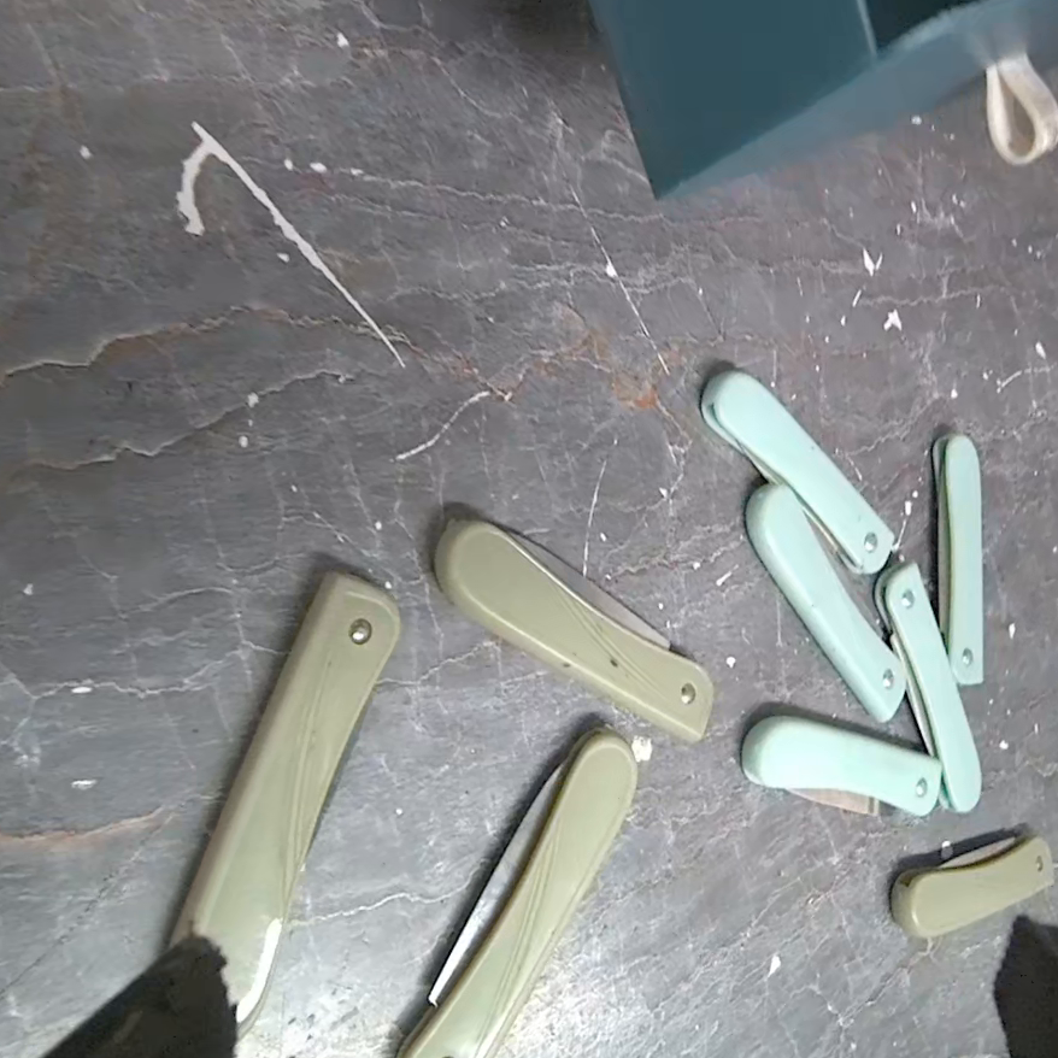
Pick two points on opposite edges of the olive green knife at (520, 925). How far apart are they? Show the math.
Physical size ≈ 2.4 cm
Endpoints: (477, 902), (554, 944)
Apparent size = √((554 − 477)² + (944 − 902)²) = 88 px
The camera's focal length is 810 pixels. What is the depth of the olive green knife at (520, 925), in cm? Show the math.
Depth = focal length × physical size ÷ apparent size = 810 × 2.4 ÷ 88 = 22.1 cm
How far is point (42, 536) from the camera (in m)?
0.171
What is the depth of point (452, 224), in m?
0.228
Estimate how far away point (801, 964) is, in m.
0.282
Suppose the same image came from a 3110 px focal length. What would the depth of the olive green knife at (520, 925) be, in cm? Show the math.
Depth = focal length × physical size ÷ apparent size = 3110 × 2.4 ÷ 88 = 84.8 cm
